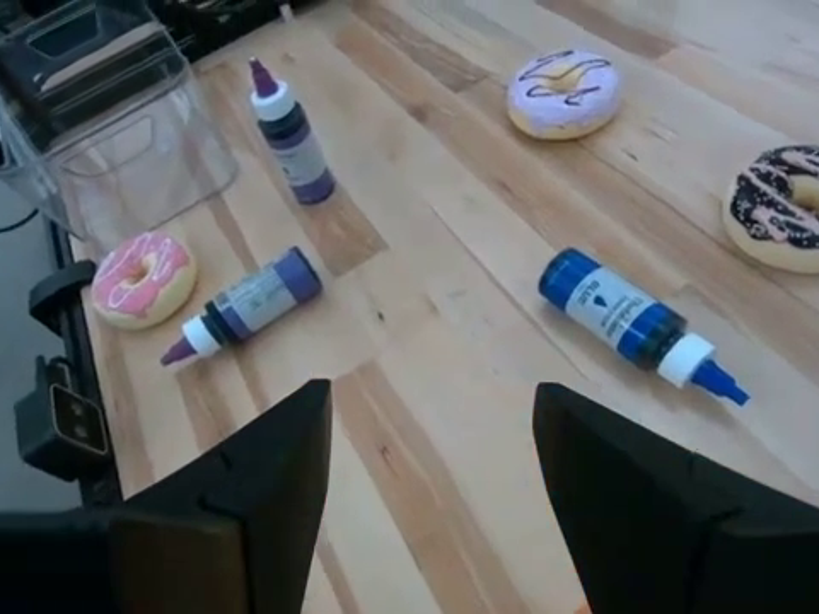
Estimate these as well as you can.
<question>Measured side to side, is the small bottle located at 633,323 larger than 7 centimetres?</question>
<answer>no</answer>
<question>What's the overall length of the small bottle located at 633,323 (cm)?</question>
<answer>11.9</answer>
